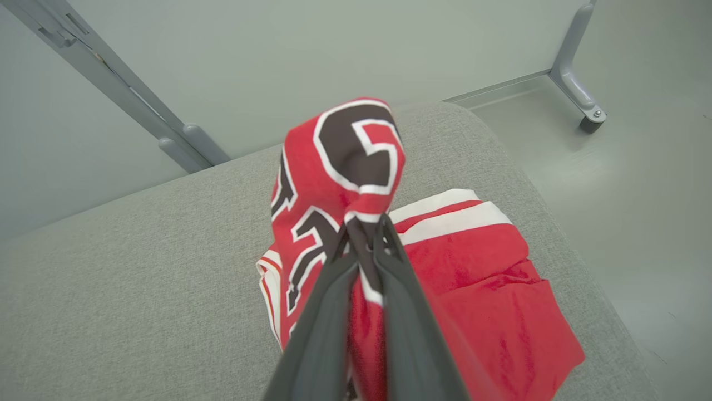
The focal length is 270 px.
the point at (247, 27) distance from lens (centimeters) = 49.3
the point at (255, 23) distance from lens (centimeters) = 49.1
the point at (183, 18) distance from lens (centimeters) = 45.4
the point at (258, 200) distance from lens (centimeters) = 32.3
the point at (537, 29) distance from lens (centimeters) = 64.0
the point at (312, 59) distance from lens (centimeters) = 57.3
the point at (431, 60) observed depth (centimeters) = 63.8
